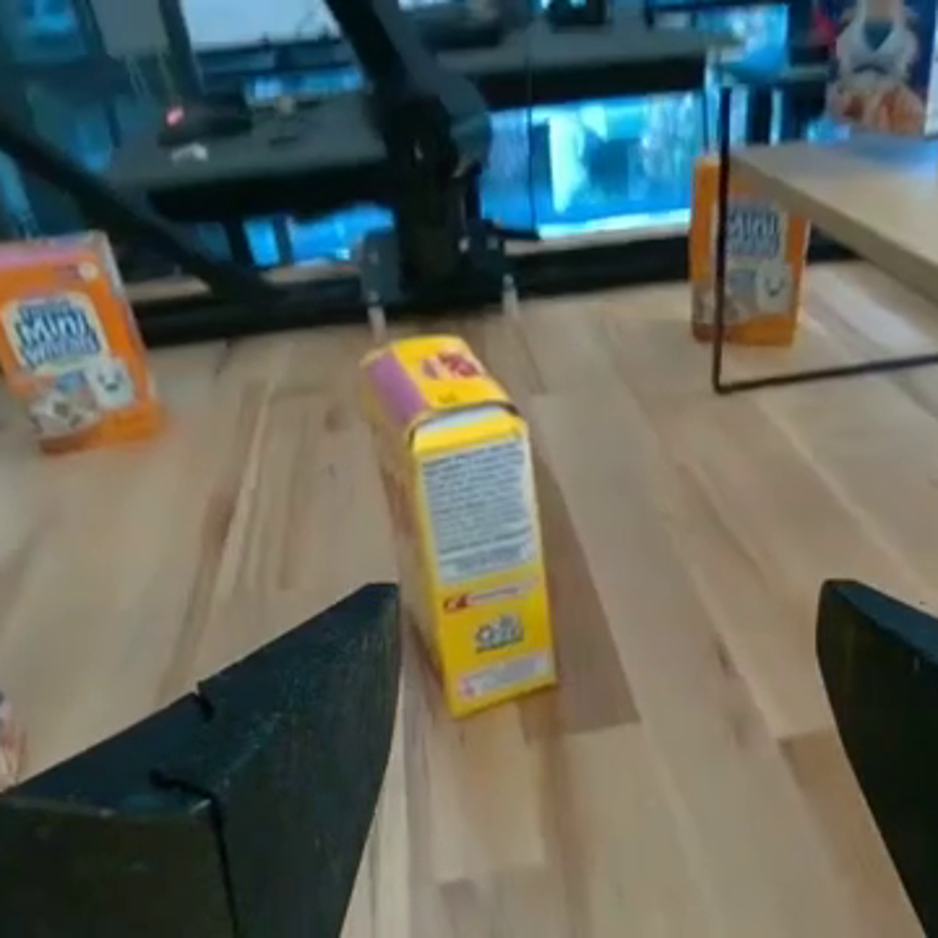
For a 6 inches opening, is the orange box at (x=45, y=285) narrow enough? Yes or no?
Yes.
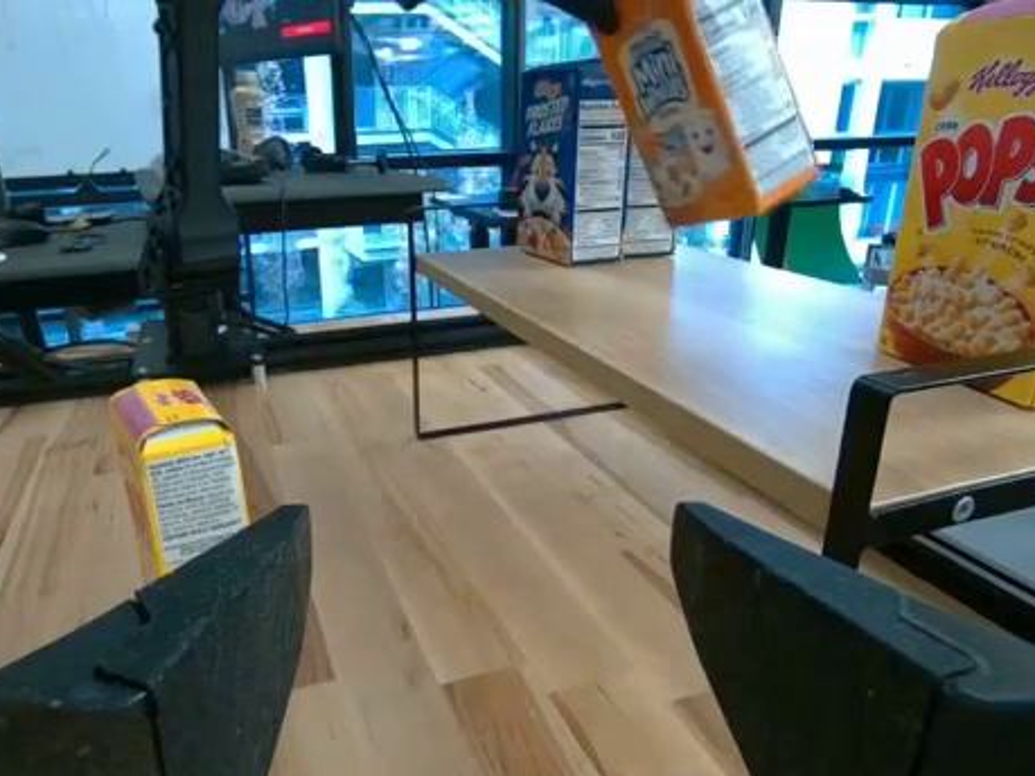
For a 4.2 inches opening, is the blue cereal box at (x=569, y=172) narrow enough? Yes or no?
Yes.
